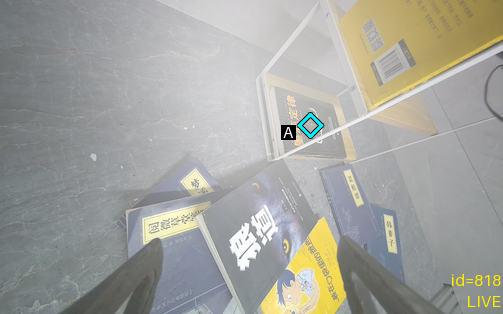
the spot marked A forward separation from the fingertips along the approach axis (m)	0.330
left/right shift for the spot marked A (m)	right 0.143
